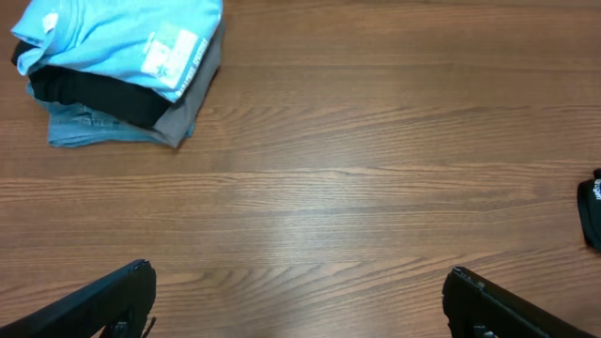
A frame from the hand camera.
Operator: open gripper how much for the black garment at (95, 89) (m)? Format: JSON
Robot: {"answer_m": 0.048}
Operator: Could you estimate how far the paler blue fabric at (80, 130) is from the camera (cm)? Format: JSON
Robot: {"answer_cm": 49.2}
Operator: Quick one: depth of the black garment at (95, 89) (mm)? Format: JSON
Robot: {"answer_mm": 430}
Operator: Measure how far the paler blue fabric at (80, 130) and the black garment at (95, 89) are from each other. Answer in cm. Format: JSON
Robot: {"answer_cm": 10.4}
